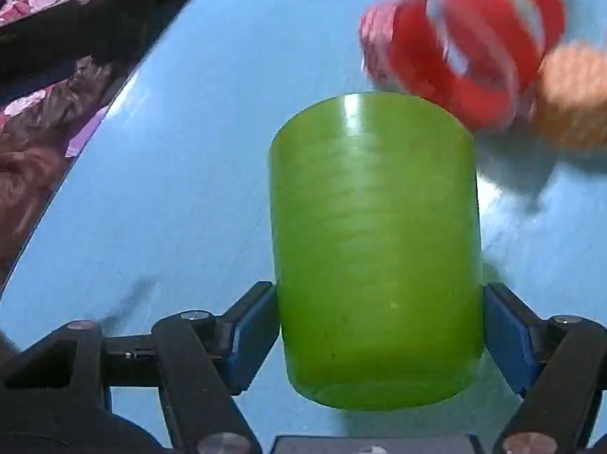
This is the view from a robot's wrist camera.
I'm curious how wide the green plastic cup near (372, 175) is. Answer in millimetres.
The green plastic cup near (372, 175): about 50 mm.
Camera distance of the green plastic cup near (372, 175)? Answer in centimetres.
About 11.5 cm.
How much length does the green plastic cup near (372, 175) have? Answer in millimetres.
Estimated 77 mm.
